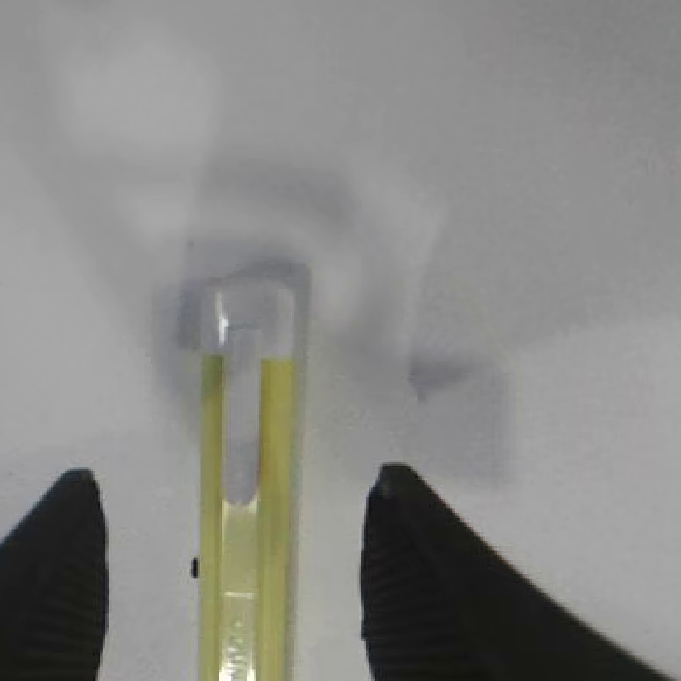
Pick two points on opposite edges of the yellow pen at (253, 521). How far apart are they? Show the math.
Actual size ≈ 1.6 cm
Opposite edges: (202, 521), (291, 522)
Apparent size = √((291 − 202)² + (522 − 521)²) = 89 px
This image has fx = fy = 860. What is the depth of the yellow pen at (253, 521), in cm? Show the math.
Distance from the camera = focal length × actual size / apparent size = 860 × 1.6 / 89 = 15.5 cm
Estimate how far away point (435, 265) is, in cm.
14.2
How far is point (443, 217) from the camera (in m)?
0.141
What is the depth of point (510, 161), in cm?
13.7
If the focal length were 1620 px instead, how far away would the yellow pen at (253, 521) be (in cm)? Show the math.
Distance from the camera = focal length × actual size / apparent size = 1620 × 1.6 / 89 = 29.1 cm
